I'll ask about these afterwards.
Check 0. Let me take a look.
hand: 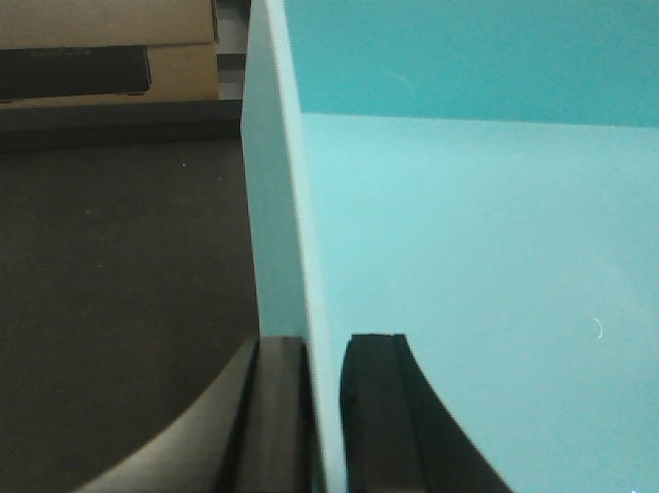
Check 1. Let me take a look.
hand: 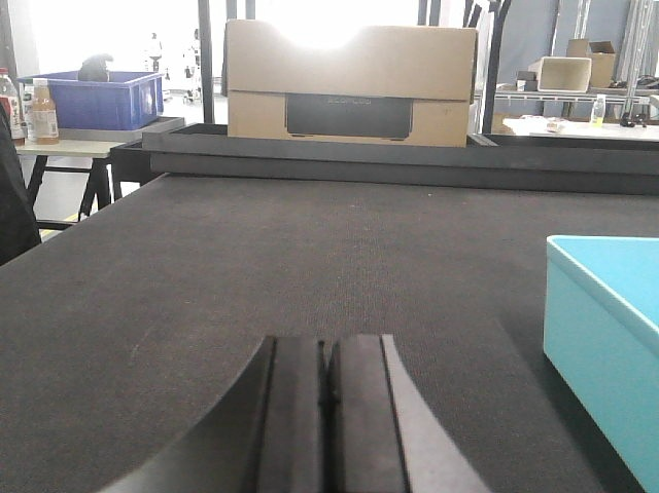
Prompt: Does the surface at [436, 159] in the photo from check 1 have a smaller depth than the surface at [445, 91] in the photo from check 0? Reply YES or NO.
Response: NO

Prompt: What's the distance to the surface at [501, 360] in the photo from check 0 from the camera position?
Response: 22.9 centimeters

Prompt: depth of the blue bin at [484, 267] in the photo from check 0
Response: 24.0 centimeters

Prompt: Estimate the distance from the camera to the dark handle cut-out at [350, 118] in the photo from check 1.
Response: 102.5 centimeters

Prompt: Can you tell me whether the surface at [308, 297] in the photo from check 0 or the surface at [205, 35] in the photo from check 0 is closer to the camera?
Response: the surface at [308, 297] in the photo from check 0

